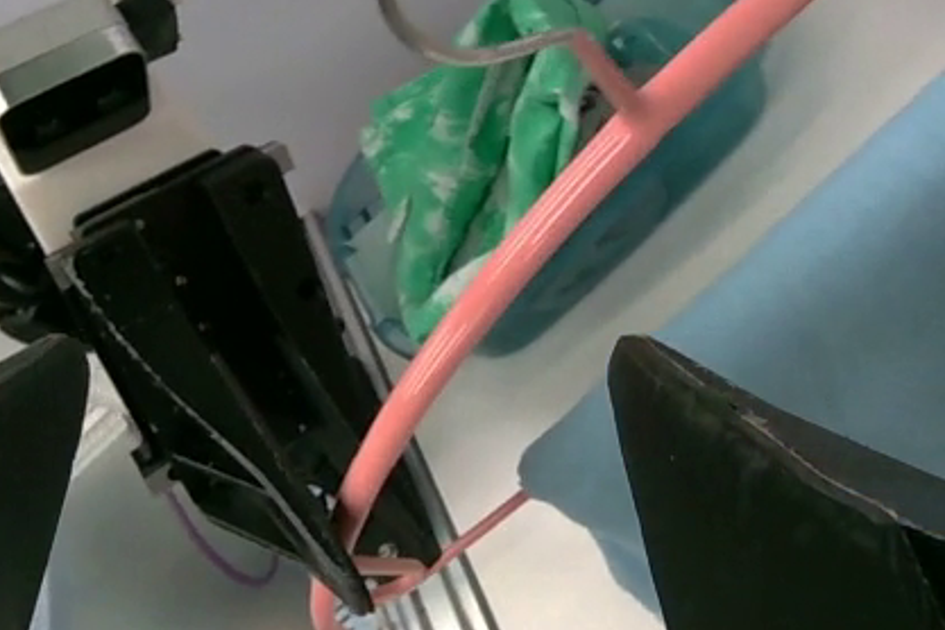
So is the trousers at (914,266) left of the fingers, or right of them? Looks like right.
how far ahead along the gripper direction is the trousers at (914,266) That'd be 6.8 cm.
